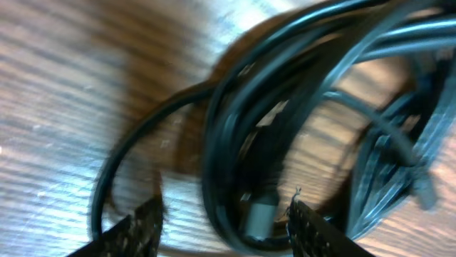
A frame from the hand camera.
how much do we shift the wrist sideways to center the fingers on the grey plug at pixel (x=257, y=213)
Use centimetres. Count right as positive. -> 1.2
